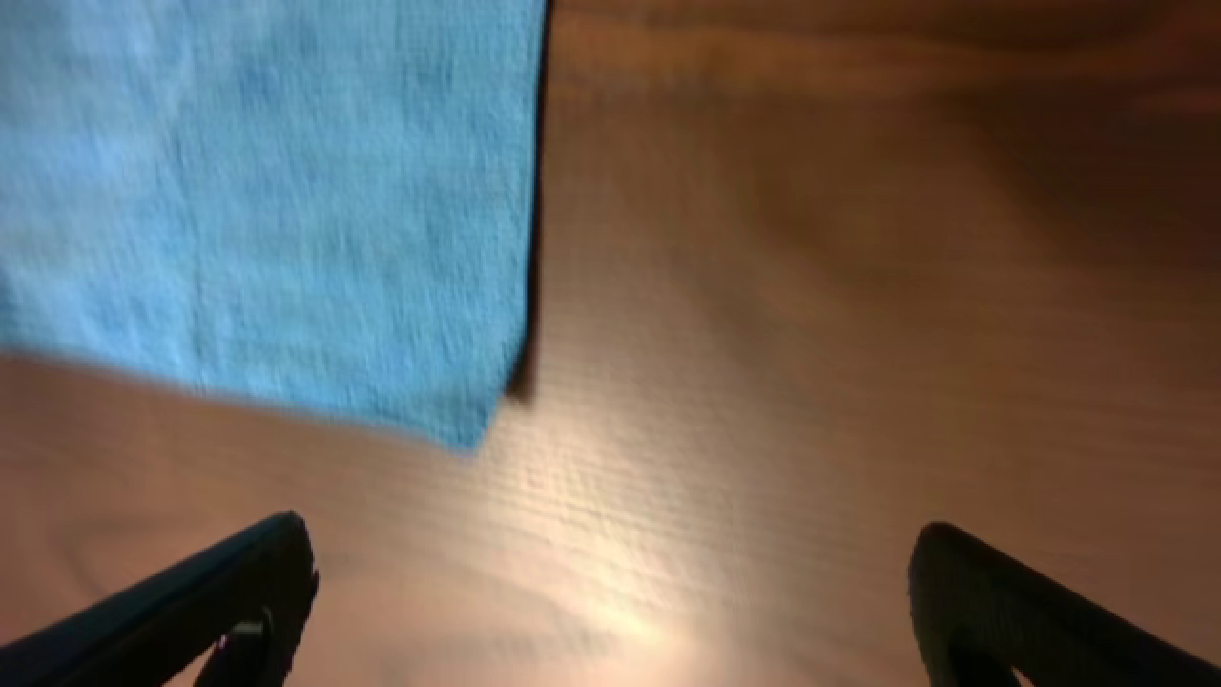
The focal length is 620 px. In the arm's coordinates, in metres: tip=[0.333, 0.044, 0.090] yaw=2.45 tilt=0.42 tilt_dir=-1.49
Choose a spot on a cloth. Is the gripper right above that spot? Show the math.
Cloth: at (269, 149)
Where the gripper would land: (706, 413)
Gap right in the picture ~ -0.165 m
Gap up in the picture ~ 0.087 m
Picture right, in the arm's axes = (cos(yaw), sin(yaw)) = (cos(2.45), sin(2.45)) = (-0.770, 0.638)
Picture up, in the arm's axes = (-sin(yaw), cos(yaw)) = (-0.638, -0.770)
Move = gap right * picture right + gap up * picture up = -0.165 * (-0.770, 0.638) + 0.087 * (-0.638, -0.770) = (0.072, -0.172) m
Goal = tip + move = (0.333, 0.044) + (0.072, -0.172) = (0.405, -0.128) m
Length of the move = sqrt(0.072**2 + (-0.172)**2) = 0.186 m
Lined up (within 0.02 m)? 0.186 >= 0.02, so no
